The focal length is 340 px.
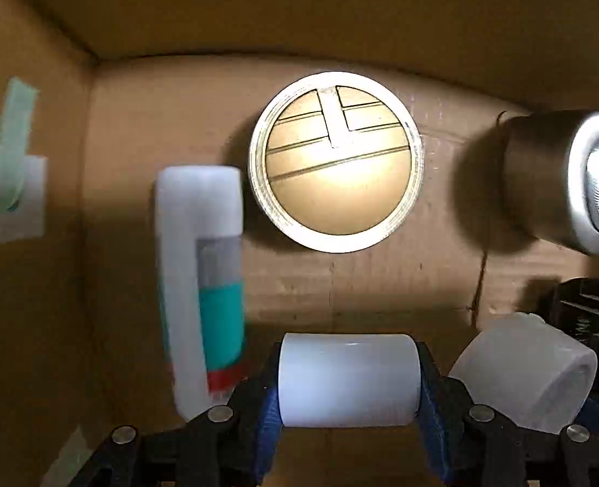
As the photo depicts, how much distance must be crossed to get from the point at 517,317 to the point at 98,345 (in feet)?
0.603

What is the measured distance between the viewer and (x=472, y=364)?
3.88 inches

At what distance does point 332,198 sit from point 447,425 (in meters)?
0.077

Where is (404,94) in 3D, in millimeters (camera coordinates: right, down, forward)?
(45, -67, 134)

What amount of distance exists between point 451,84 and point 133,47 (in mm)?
140

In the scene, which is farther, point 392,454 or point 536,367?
point 392,454

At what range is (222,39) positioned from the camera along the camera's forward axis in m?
0.110

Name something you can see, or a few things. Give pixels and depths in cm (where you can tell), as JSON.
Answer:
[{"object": "silver round tin", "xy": [570, 181], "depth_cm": 9.4}, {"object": "small white cylinder", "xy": [350, 385], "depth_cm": 9.0}, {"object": "teal band", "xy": [222, 326]}, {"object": "gold round tin", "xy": [336, 160], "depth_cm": 10.7}]

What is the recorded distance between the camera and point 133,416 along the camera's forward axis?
14.1cm

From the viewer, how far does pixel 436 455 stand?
0.064 metres

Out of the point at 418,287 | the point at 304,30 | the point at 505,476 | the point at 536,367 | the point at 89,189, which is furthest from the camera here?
the point at 418,287

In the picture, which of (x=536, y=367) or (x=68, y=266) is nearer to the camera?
(x=536, y=367)

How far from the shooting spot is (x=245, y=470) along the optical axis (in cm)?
5.9

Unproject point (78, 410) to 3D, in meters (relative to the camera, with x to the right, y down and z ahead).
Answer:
(-0.101, 0.070, 0.110)

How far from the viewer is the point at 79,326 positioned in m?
0.123

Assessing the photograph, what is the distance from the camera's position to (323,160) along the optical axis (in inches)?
4.18

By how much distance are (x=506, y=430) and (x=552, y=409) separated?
59 millimetres

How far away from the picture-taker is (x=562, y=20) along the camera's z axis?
6.1cm
